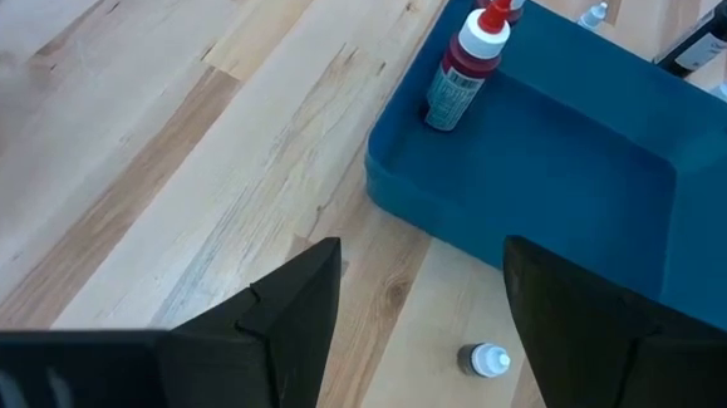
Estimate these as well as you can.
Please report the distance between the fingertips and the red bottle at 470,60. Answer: 7.0 inches
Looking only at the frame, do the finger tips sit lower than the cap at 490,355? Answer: no
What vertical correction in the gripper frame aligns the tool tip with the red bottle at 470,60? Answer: 1.7 inches up
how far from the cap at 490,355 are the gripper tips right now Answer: 5.7 inches
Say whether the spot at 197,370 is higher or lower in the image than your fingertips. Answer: lower
